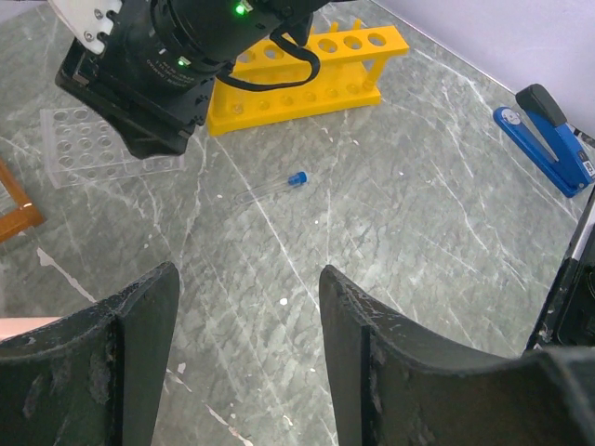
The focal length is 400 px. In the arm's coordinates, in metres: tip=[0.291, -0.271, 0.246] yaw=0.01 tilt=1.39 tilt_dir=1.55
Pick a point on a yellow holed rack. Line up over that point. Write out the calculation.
Yellow holed rack: at (340, 90)
Going straight down, the gripper lands at: (216, 372)
Offset right in the image ≈ 0.132 m
Offset up in the image ≈ 0.339 m
Image right, in the arm's axes = (cos(yaw), sin(yaw)) = (cos(0.01), sin(0.01)) = (1.000, 0.010)
Image up, in the arm's axes = (-sin(yaw), cos(yaw)) = (-0.010, 1.000)
Move = offset right × image right + offset up × image up = 0.132 × (1.000, 0.010) + 0.339 × (-0.010, 1.000) = (0.129, 0.340) m
New position = tip + move = (0.291, -0.271) + (0.129, 0.340) = (0.420, 0.069) m
Distance to move = √(0.129² + 0.340²) = 0.364 m
Already lined up (within 0.02 m)? 0.364 ≥ 0.02, so no
